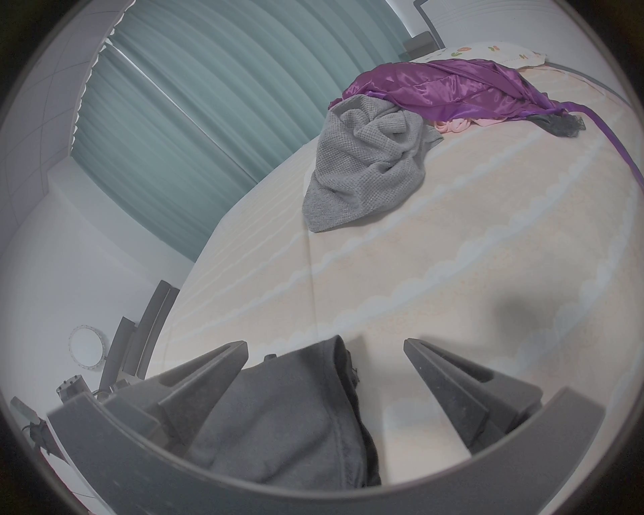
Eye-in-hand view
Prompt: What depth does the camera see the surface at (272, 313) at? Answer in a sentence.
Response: Seen from the camera, the surface at (272, 313) lies at a depth of 0.206 meters.

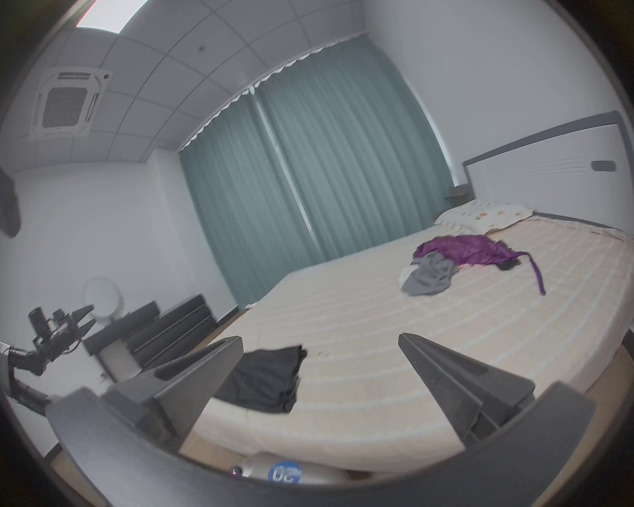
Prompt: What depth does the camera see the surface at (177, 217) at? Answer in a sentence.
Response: Seen from the camera, the surface at (177, 217) lies at a depth of 2.016 meters.

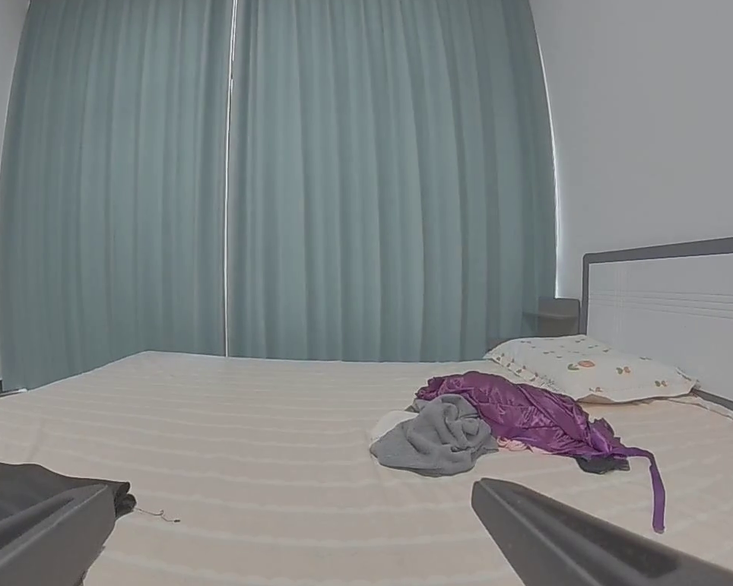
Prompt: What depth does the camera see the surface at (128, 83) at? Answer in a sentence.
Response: Seen from the camera, the surface at (128, 83) lies at a depth of 1.868 meters.

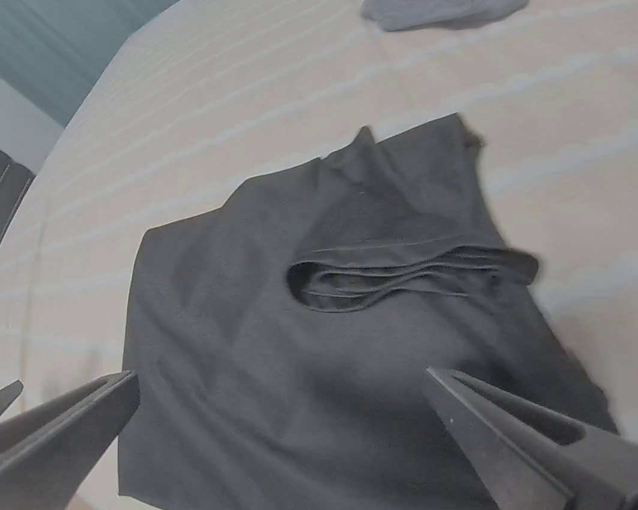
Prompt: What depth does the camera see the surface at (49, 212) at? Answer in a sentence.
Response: Seen from the camera, the surface at (49, 212) lies at a depth of 0.477 meters.

